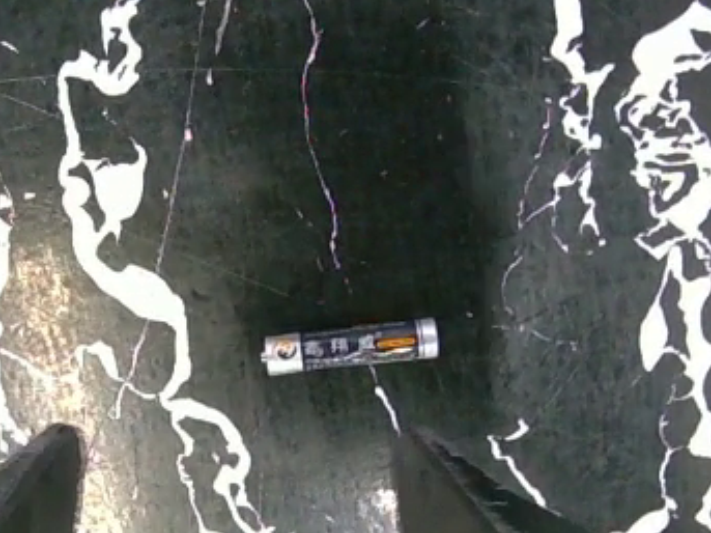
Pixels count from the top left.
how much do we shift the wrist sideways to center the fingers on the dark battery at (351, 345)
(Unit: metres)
Seen from the wrist camera, the dark battery at (351, 345) is offset from the fingertips by 0.027 m right.
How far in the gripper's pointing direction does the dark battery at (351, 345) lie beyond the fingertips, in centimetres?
To be level with the dark battery at (351, 345), the gripper must still advance 4.9 cm.
